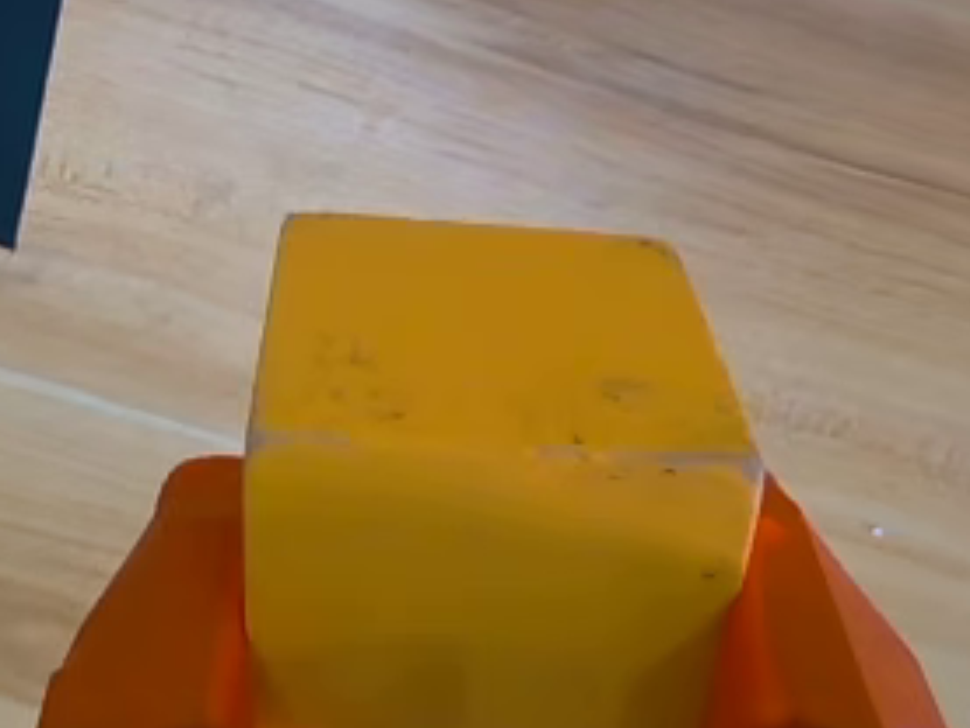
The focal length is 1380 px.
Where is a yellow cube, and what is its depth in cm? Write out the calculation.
Pixel: (502, 477)
Edge pixels: (247, 498), (750, 534)
Apparent size = sqrt((750 - 247)**2 + (534 - 498)**2) = 504 px
Real size ~ 4.3 cm
Distance from the camera = focal length * real size / apparent size = 1380 * 4.3 / 504 = 11.8 cm
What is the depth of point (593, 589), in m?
0.121
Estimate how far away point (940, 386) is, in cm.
27.0
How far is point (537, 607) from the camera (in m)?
0.122
